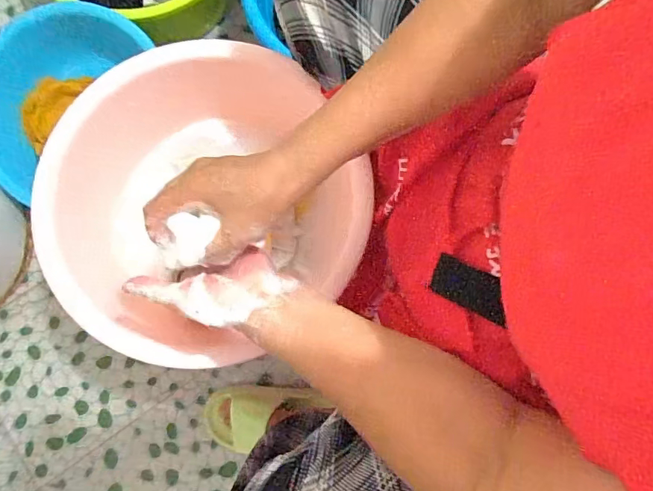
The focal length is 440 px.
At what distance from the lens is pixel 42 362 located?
30.09 inches

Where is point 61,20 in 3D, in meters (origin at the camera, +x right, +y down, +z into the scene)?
(-0.432, -0.367, 0.720)

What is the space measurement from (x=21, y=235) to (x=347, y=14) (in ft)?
2.468

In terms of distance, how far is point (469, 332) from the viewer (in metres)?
0.346

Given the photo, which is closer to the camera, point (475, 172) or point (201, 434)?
point (475, 172)

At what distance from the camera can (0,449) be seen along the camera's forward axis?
2.425 ft

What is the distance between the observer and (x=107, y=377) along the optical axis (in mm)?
764

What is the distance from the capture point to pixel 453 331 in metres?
0.353

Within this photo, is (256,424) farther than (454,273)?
Yes

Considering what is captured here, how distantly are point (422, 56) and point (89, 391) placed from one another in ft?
2.491

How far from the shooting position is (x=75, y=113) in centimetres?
52.3

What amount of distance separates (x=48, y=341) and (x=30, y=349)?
0.103ft

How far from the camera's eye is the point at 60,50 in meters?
0.751

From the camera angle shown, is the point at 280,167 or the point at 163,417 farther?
the point at 163,417

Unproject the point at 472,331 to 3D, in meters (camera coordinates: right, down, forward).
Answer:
(0.115, 0.068, 0.346)

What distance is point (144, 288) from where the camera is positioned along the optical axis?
374 millimetres

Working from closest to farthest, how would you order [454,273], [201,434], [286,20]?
1. [454,273]
2. [286,20]
3. [201,434]

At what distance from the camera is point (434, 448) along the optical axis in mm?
278

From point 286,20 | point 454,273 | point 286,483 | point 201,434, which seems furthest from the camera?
point 201,434

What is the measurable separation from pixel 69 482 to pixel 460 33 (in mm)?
858

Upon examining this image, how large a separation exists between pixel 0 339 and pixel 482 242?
83.1cm

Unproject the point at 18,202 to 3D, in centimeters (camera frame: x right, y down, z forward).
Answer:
(-53.0, -7.4, 75.8)

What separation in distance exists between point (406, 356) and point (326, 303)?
0.078m
